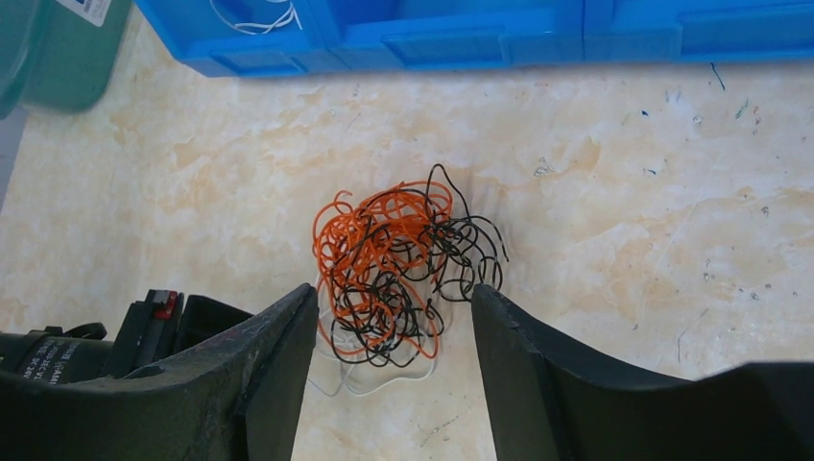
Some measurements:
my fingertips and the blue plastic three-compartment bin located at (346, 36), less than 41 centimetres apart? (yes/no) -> Yes.
